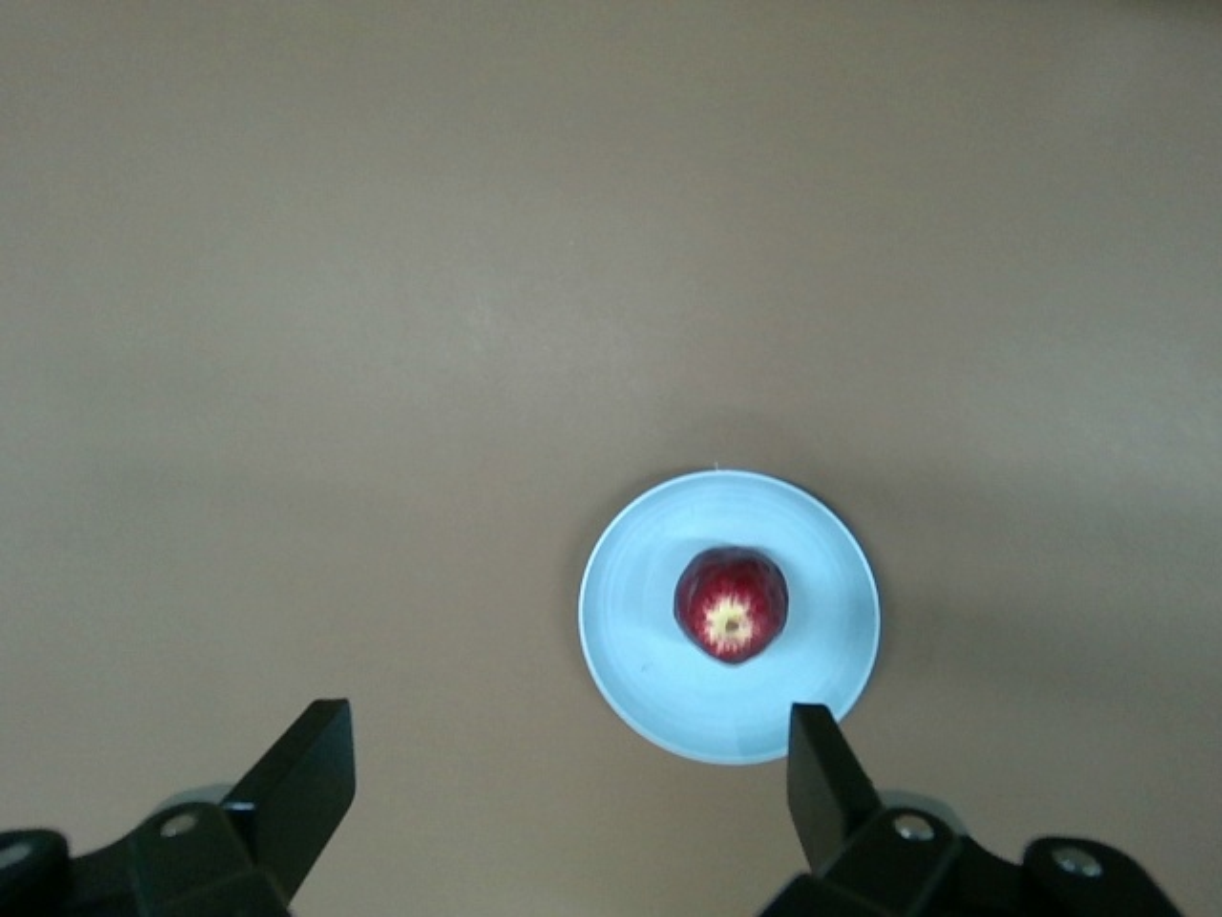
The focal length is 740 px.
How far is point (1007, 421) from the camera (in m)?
0.484
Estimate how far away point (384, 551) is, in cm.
54.9
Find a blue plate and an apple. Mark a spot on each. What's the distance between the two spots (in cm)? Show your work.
Blue plate: at (711, 711), depth ≈ 51.2 cm
Apple: at (732, 593), depth ≈ 43.2 cm
Offset in the image plane ≈ 9.6 cm
Depth offset = 51.2 - 43.2 = 8.0 cm
Distance = sqrt(offset in the image plane^2 + depth offset^2) = sqrt(9.6^2 + 8.0^2) = 12.5 cm
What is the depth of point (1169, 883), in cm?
48.8
